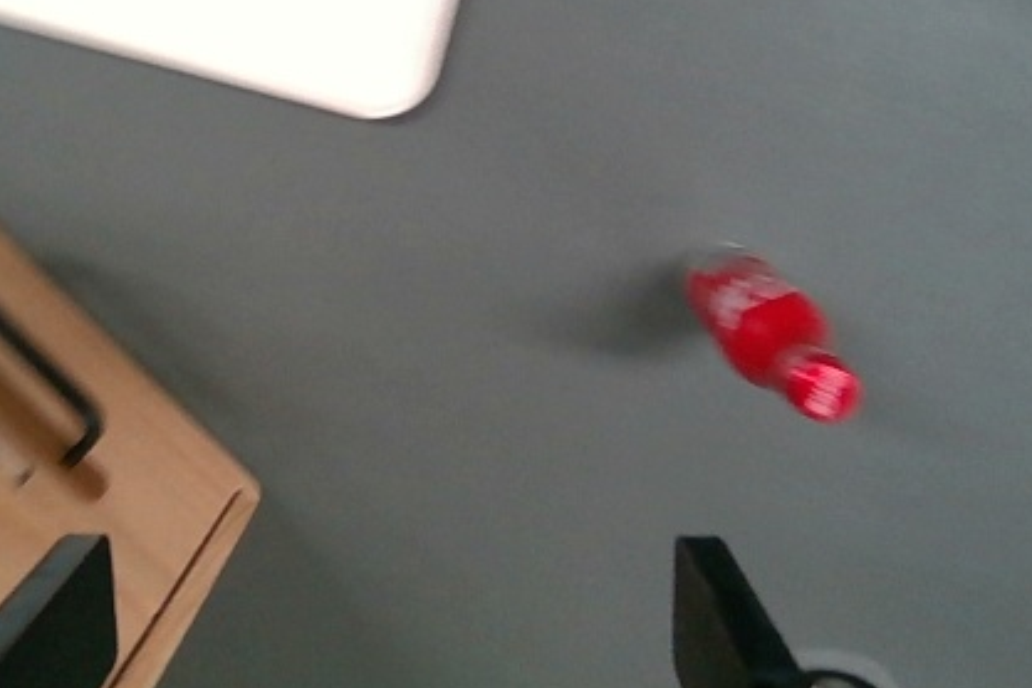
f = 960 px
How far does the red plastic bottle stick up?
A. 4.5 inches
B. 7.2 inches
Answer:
B
